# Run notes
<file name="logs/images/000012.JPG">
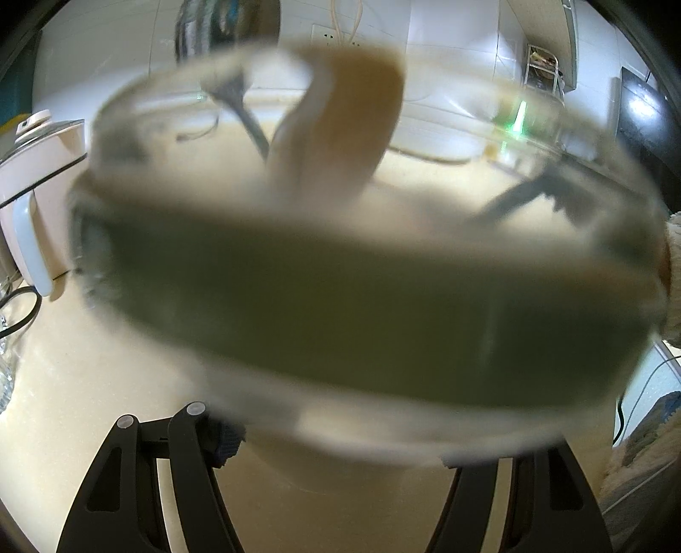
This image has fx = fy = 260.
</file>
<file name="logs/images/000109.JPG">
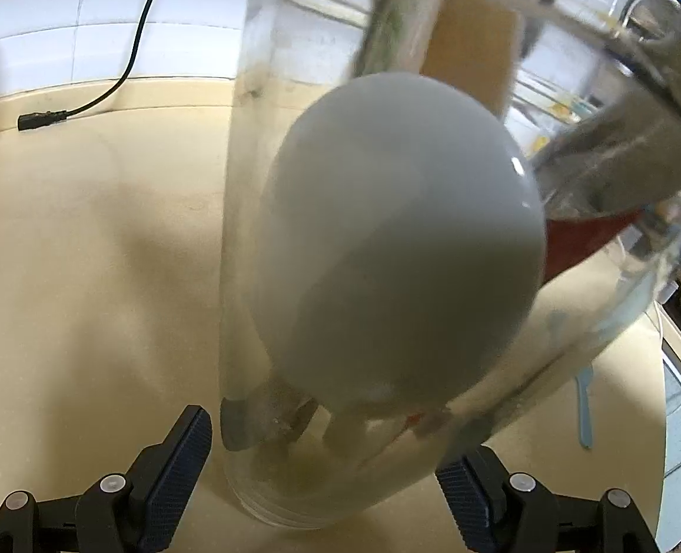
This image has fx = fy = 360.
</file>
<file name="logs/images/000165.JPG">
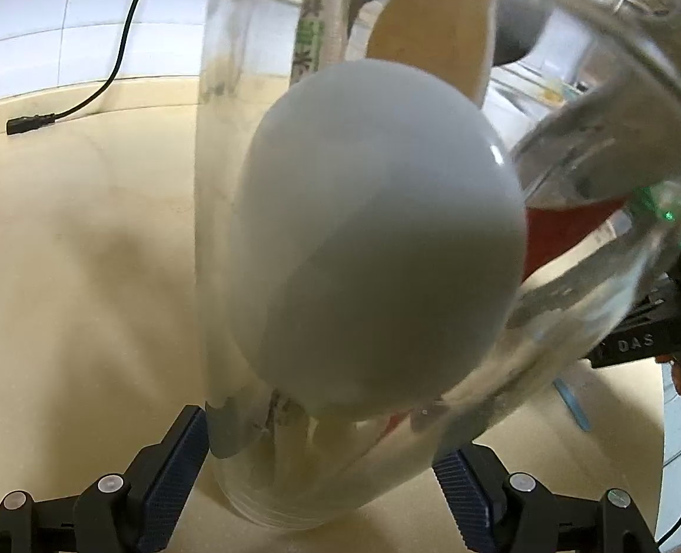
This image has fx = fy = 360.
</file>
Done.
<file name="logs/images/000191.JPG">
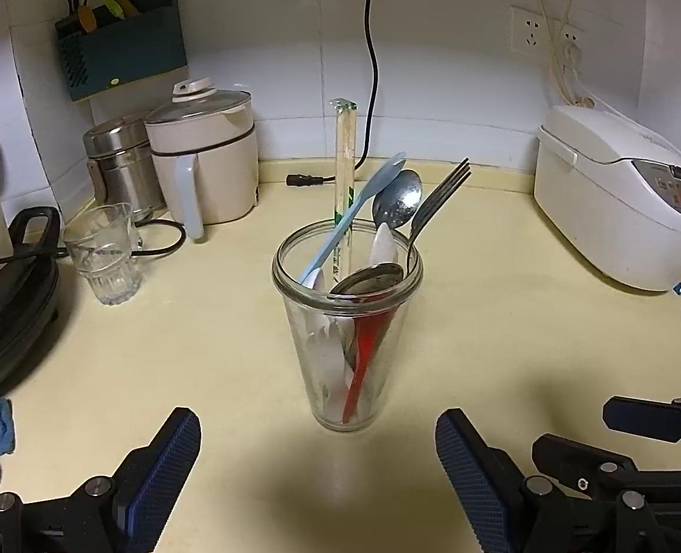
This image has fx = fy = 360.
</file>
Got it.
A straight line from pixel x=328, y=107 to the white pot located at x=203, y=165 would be 0.25m long.
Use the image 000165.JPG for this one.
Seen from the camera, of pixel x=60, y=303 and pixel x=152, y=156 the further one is pixel x=152, y=156.
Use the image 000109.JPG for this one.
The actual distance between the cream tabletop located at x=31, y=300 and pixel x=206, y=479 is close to 0.13m.
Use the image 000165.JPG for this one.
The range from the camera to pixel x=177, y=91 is 0.42m.
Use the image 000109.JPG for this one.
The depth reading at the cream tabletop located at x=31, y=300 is 0.14m.
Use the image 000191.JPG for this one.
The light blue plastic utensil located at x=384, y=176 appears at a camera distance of 0.22m.
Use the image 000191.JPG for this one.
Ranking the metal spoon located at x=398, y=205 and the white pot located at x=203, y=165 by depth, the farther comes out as the white pot.
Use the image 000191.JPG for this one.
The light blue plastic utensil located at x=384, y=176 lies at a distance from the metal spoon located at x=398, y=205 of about 0.02m.
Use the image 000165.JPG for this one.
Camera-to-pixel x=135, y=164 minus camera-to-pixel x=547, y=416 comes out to 0.08m.
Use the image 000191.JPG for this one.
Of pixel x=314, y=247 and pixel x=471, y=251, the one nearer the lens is pixel x=314, y=247.
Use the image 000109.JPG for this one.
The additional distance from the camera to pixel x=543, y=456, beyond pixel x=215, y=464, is 0.05m.
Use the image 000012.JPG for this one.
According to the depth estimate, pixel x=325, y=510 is 0.09m from the camera.
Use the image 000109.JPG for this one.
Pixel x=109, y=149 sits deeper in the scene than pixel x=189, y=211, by 0.04m.
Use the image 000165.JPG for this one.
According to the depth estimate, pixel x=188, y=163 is 0.30m from the camera.
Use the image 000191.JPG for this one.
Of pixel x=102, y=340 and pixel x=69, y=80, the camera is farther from pixel x=69, y=80.
